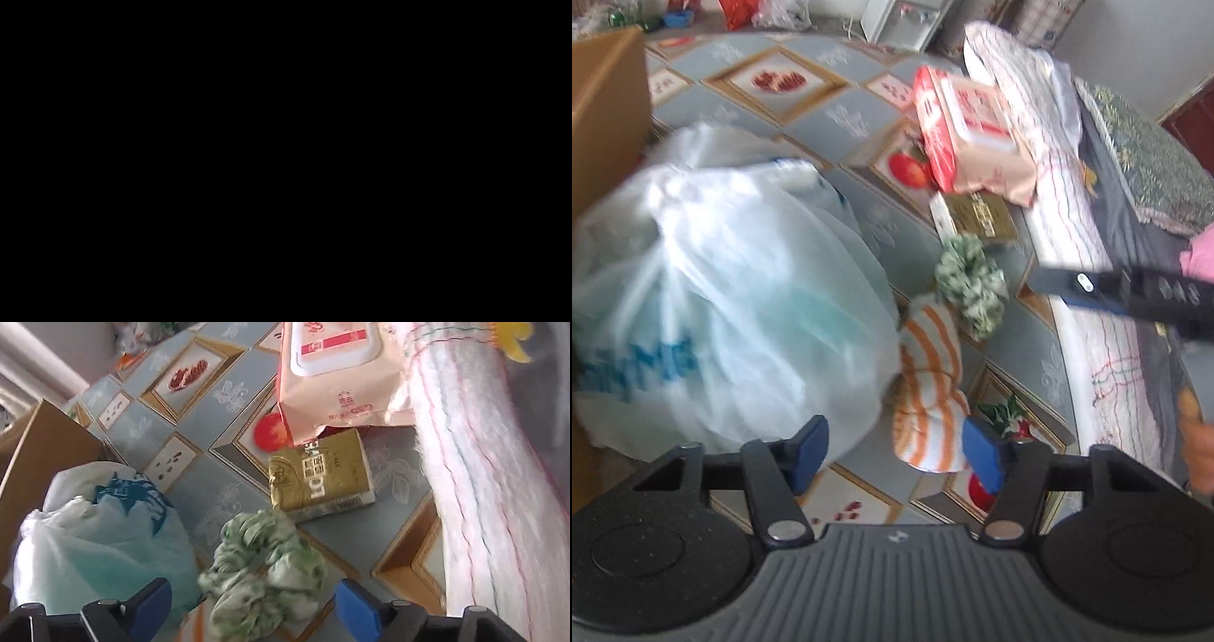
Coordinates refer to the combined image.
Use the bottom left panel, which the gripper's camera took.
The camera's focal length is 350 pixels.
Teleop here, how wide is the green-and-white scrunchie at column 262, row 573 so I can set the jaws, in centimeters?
7.7cm
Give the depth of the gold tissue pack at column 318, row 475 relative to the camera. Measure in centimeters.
24.3cm
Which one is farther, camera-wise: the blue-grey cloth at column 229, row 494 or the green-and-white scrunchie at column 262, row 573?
the blue-grey cloth
